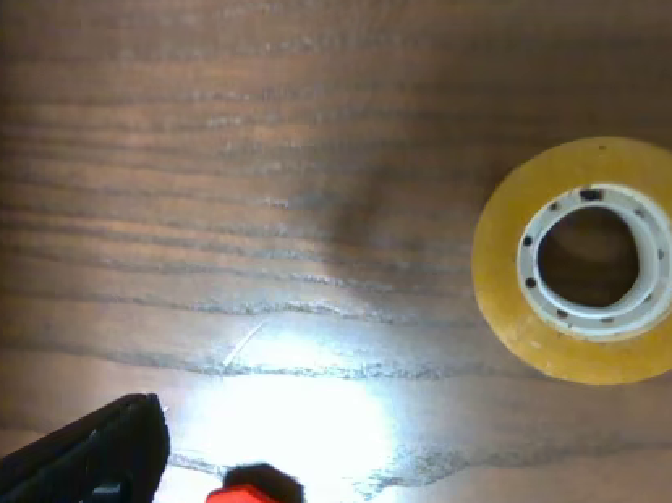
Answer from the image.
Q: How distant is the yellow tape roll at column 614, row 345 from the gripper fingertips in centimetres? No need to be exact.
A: 5 centimeters
